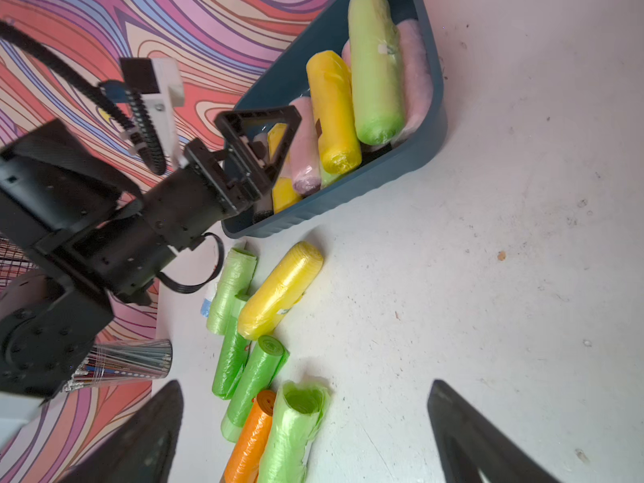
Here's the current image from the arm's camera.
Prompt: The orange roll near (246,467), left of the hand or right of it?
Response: left

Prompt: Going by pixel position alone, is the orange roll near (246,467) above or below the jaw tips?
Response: below

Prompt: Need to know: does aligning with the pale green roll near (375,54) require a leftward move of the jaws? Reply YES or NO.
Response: NO

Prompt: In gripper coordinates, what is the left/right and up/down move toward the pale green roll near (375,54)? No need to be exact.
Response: 7 centimeters to the right, 12 centimeters up

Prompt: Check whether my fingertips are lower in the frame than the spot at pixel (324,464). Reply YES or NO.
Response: NO

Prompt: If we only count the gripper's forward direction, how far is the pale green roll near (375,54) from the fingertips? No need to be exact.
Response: approximately 25 centimeters

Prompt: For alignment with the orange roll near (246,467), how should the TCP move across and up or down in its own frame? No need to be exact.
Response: 8 centimeters to the left, 32 centimeters down

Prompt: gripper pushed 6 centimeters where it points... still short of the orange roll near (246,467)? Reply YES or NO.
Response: YES

